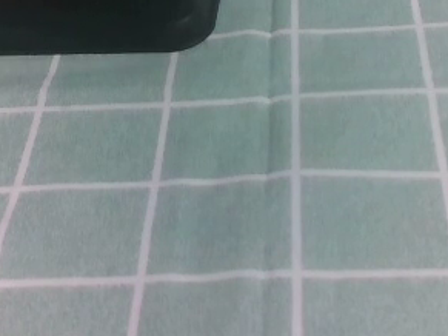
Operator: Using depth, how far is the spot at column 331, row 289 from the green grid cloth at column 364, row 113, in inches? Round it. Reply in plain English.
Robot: The real-world distance between the spot at column 331, row 289 and the green grid cloth at column 364, row 113 is approximately 3 in.
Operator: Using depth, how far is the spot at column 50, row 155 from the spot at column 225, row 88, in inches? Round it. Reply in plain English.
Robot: The real-world distance between the spot at column 50, row 155 and the spot at column 225, row 88 is approximately 3 in.
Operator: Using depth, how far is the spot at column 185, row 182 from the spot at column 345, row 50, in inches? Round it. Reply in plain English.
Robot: The real-world distance between the spot at column 185, row 182 and the spot at column 345, row 50 is approximately 3 in.
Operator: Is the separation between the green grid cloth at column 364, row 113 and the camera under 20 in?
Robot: yes
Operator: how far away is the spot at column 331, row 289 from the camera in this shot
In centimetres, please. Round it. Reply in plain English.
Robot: Along the camera's viewing axis, the spot at column 331, row 289 is 27 cm out.
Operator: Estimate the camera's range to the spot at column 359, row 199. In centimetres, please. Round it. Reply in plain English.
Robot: The spot at column 359, row 199 has a depth from the camera of 29 cm.
